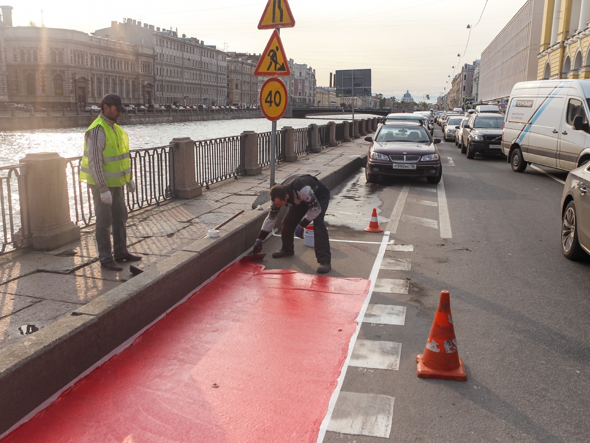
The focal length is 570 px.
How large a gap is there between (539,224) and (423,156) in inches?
191

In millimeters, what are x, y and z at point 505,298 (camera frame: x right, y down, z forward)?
(2006, 732, 5451)

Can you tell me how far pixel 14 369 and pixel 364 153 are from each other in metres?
18.2

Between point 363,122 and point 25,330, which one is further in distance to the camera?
point 363,122

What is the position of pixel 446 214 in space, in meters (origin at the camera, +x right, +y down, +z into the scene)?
(2.64, -0.12, 9.93)

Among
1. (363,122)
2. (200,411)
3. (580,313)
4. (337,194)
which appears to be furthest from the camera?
(363,122)

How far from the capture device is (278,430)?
322 centimetres

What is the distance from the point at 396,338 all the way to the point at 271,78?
5.21 m

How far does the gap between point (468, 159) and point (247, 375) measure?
1905 cm

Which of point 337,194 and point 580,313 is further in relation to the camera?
point 337,194

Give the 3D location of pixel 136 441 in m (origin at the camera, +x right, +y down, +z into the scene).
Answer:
(-0.86, 1.20, 3.10)

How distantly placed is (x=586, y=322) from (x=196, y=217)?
17.9ft

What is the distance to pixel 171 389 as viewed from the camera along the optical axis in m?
3.66

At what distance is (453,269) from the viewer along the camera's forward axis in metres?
6.44

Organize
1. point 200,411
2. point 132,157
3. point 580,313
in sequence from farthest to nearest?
point 132,157 → point 580,313 → point 200,411

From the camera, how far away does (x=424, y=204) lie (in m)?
11.0

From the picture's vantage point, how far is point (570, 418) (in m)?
3.34

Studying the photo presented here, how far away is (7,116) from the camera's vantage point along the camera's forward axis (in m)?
46.1

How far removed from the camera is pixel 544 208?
34.0 ft

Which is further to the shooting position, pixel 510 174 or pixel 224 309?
pixel 510 174

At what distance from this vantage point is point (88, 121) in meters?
55.9

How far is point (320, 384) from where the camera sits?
147 inches

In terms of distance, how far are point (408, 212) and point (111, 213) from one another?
5785 mm
